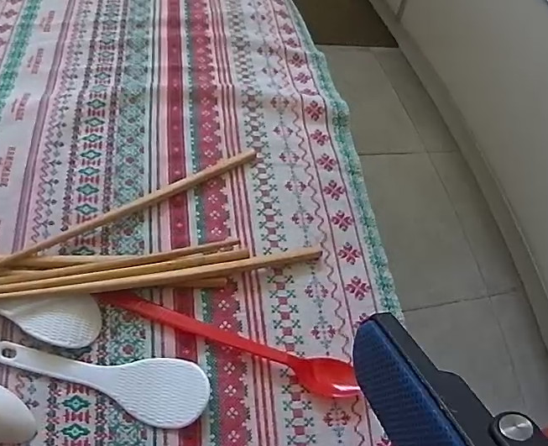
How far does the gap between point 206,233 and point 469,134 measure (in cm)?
68.8

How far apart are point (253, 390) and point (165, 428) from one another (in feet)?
0.196

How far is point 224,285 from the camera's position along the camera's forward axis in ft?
1.152

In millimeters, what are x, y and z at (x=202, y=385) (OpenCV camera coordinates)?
(-40, 99, 302)

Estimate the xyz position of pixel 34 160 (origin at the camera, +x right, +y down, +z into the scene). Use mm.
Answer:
(-189, -49, 376)

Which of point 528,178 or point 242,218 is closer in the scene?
point 242,218

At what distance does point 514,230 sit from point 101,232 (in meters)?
0.687

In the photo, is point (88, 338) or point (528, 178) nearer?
point (88, 338)

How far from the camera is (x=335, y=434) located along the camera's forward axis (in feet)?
1.018

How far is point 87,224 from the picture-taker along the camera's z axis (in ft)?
1.133

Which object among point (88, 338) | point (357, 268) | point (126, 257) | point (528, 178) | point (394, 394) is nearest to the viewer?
point (394, 394)

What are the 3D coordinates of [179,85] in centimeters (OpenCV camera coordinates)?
(-8.3, -12.3, 44.4)

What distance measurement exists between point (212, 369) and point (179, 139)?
0.194 m

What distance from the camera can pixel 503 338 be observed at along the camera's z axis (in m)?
0.752

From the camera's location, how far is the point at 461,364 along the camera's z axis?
2.346ft

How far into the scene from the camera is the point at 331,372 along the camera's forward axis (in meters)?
0.327

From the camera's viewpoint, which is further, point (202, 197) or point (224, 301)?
point (202, 197)

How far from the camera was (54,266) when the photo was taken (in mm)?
328

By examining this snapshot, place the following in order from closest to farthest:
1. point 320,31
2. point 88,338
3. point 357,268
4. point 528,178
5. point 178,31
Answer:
point 88,338, point 357,268, point 178,31, point 528,178, point 320,31

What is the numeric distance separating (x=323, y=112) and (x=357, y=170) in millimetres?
64

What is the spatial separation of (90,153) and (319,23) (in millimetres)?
875

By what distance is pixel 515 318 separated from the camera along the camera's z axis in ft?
2.549

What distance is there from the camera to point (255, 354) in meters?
0.323
